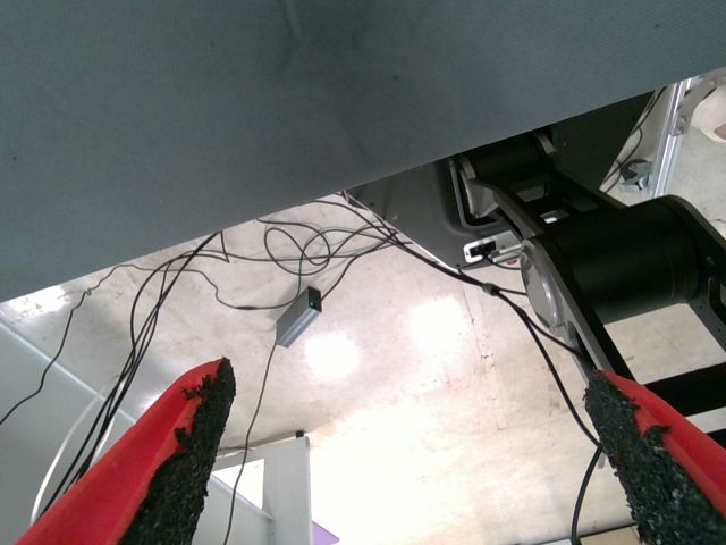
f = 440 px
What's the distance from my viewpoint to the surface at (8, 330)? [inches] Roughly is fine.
53 in
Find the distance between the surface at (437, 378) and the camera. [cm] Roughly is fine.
192 cm
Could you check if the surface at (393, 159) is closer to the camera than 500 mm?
yes
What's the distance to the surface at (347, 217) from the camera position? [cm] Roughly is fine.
130 cm
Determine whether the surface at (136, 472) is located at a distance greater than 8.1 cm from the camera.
no
